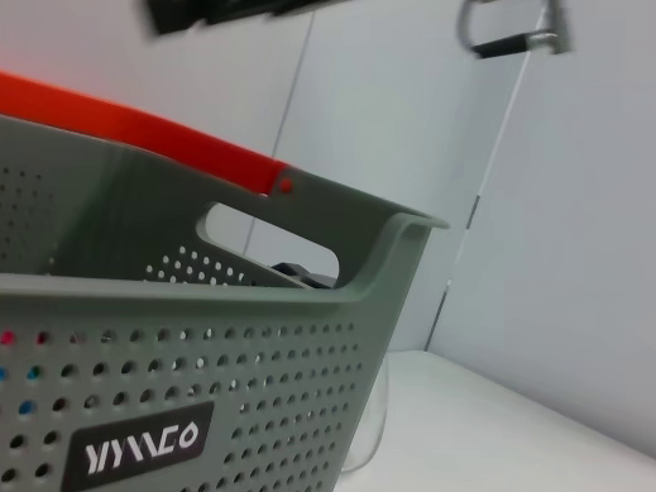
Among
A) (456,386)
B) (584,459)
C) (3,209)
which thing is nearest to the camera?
(3,209)

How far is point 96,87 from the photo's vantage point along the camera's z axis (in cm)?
50.3

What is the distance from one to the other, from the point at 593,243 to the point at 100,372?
2.478 feet

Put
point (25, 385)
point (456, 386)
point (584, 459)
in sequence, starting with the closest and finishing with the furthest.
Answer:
point (25, 385)
point (584, 459)
point (456, 386)

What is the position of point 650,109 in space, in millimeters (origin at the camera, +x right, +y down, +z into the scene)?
(358, -152, 864)

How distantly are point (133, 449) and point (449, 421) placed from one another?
51.8 centimetres

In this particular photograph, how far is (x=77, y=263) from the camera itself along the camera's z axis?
20.02 inches

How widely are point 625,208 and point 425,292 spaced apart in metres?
0.246

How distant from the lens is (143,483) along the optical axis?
0.846 ft

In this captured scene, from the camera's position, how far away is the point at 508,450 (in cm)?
69.8

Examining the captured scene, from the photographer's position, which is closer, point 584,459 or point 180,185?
point 180,185

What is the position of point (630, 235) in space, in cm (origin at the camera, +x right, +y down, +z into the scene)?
(33.9, -1.1, 86.7)

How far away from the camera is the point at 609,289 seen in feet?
2.871

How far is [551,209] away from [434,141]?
182mm

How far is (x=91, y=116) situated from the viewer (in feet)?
1.613

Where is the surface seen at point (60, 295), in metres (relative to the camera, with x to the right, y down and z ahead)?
(-0.070, 0.013, 0.202)

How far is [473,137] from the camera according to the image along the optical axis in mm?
899

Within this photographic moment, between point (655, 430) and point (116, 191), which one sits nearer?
point (116, 191)

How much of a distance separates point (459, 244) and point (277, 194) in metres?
0.531

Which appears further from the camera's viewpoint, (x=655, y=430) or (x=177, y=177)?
(x=655, y=430)

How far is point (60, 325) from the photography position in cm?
21.2

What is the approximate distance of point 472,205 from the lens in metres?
0.952

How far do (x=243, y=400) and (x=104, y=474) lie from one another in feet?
0.199
